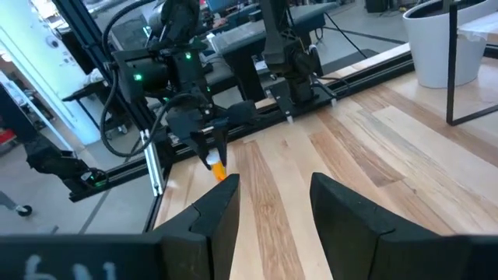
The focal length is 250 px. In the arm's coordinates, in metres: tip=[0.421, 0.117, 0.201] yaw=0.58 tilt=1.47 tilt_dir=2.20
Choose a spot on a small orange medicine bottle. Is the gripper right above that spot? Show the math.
Small orange medicine bottle: pixel (219, 168)
Where the gripper would land: below the picture
Error right in the picture ≈ -0.137 m
Error up in the picture ≈ 0.297 m
Picture right, in the arm's axes = (cos(yaw), sin(yaw)) = (cos(0.58), sin(0.58)) = (0.836, 0.548)
Picture up, in the arm's axes = (-sin(yaw), cos(yaw)) = (-0.548, 0.836)
Move = error right × picture right + error up × picture up = -0.137 × (0.836, 0.548) + 0.297 × (-0.548, 0.836) = (-0.277, 0.173) m
Target = tip + move = (0.421, 0.117) + (-0.277, 0.173) = (0.144, 0.290) m
Length of the move = √((-0.277)² + 0.173²) = 0.327 m
Lined up (within 0.02 m)? 0.327 ≥ 0.02, so no
